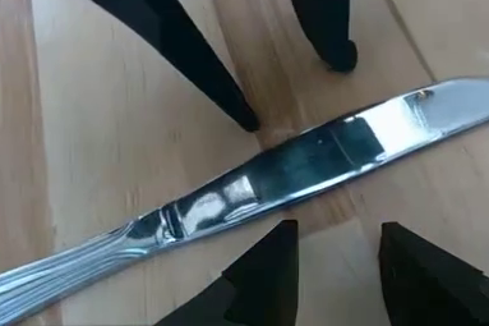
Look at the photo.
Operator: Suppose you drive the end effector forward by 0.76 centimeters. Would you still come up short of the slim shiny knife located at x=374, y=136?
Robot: yes
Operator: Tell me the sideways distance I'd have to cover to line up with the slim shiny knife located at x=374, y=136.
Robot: right 0.9 centimeters
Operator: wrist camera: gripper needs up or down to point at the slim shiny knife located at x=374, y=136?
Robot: up
